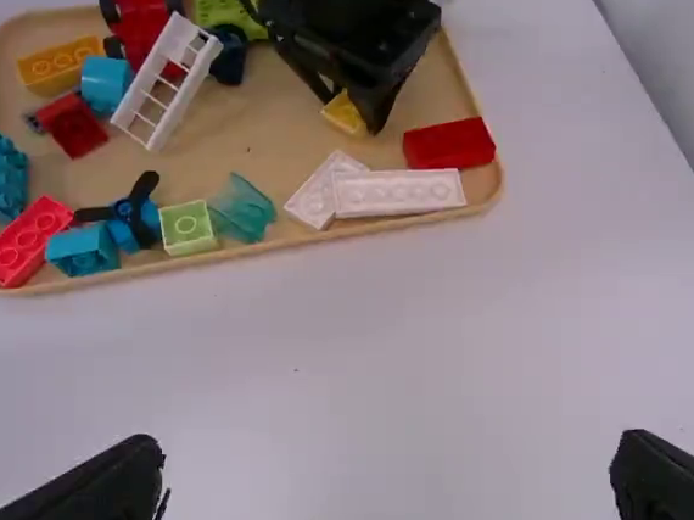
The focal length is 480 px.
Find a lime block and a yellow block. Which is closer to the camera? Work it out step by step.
Lime block: at (189, 228), depth ≈ 32.0 cm
Yellow block: at (345, 112), depth ≈ 37.0 cm
Comparison: 32.0 < 37.0
Answer: lime block
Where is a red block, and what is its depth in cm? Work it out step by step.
Position in the image: (449, 141)
Edges: (405, 156), (492, 138)
Size in the image = √((492 − 405)² + (156 − 138)²) = 89 px
Physical size ≈ 6.8 cm
Depth = focal length × physical size ÷ size in the image = 480 × 6.8 ÷ 89 = 36.7 cm
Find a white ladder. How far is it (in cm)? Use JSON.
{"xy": [168, 82], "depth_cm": 36.7}
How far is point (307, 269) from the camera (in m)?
0.34
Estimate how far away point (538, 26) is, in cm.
45.7
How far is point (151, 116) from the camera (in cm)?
37.1
